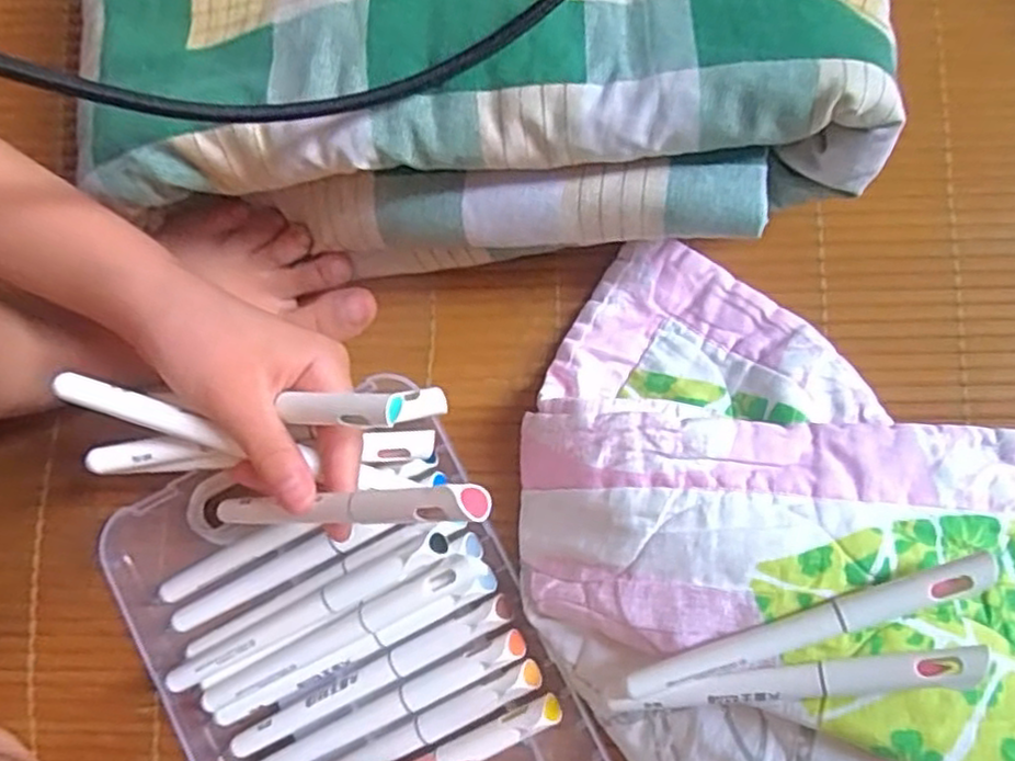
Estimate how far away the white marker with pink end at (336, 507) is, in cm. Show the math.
Edges: (216, 509), (492, 503)
Real span across the line of sight ≈ 10.1 cm
Apparent span = √((492 - 216)² + (509 - 503)²) = 276 px
Focal length ≈ 740 px
Depth = focal length · real span / apparent span = 740 · 10.1 / 276 = 27.1 cm
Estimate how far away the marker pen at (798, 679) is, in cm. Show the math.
Edges: (614, 699), (989, 669)
Real span across the line of sight ≈ 13.1 cm
Apparent span = √((989 - 614)² + (699 - 669)²) = 376 px
Depth = focal length · real span / apparent span = 740 · 13.1 / 376 = 25.8 cm
